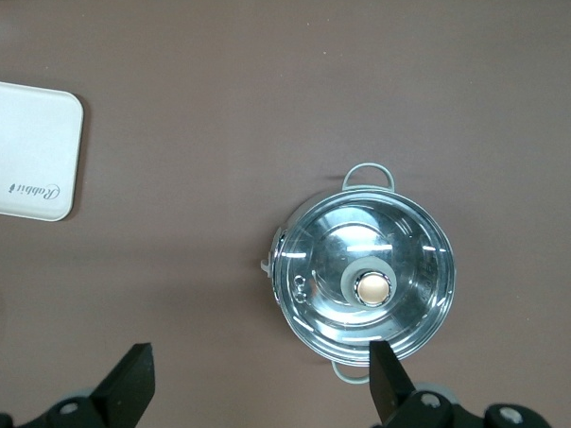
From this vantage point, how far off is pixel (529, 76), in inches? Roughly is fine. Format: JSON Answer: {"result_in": 24}
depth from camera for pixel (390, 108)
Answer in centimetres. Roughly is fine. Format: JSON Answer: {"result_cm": 61}
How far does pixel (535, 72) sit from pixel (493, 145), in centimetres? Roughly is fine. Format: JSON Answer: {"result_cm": 14}
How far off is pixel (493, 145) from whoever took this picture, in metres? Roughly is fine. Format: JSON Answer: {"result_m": 0.60}
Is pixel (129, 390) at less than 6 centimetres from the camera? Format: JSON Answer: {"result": false}
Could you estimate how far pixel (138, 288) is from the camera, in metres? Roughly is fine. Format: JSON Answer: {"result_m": 0.63}
